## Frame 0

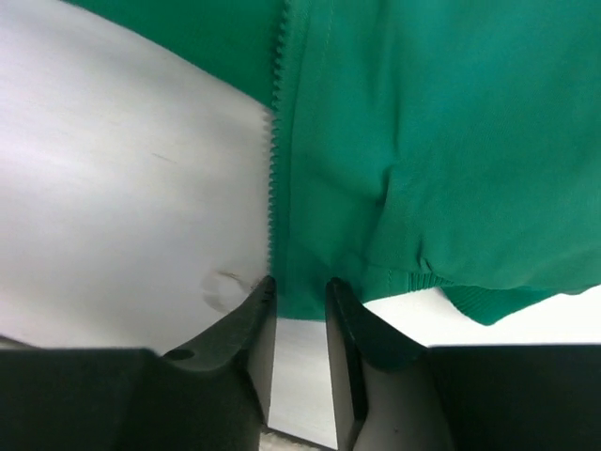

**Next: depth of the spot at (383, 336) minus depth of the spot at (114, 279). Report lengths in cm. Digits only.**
-8.1

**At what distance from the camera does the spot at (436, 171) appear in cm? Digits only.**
12.5

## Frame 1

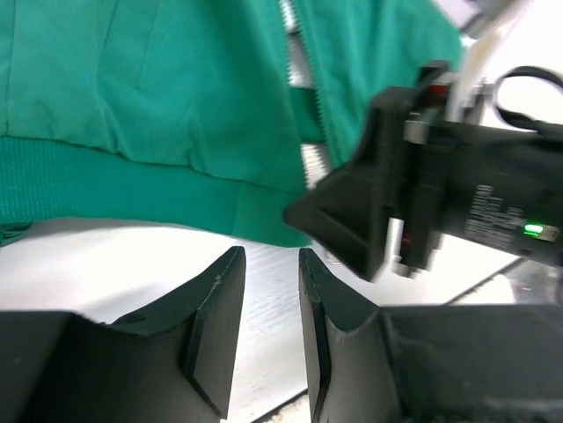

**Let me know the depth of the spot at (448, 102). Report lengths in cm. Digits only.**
14.7

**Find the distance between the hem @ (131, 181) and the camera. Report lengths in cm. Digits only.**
19.8

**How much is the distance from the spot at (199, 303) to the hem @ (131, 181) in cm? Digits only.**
13.8

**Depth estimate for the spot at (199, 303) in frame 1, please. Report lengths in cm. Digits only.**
8.5

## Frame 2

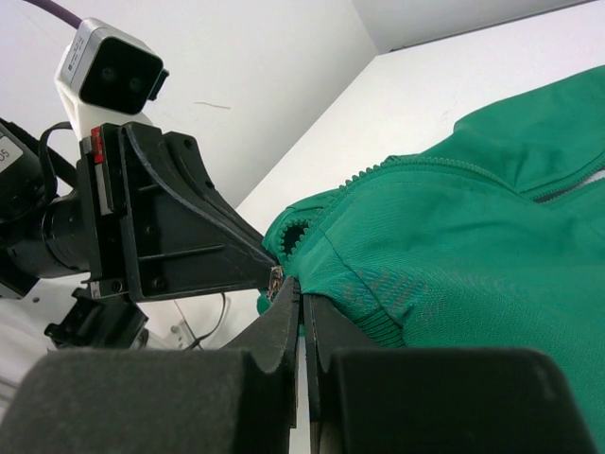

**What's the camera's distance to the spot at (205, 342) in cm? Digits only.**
51.4

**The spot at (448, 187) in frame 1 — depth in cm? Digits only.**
15.6

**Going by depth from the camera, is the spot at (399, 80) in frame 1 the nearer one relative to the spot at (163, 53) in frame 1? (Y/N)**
N

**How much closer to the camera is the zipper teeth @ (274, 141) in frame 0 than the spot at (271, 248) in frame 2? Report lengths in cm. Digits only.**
5.5

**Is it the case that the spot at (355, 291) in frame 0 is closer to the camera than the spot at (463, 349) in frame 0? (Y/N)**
N

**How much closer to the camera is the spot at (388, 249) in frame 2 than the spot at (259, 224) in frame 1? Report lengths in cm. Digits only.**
10.9

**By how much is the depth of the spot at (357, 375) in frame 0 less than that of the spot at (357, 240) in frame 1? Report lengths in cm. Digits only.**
13.5

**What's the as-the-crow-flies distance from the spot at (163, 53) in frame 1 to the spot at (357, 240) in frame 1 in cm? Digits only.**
16.3

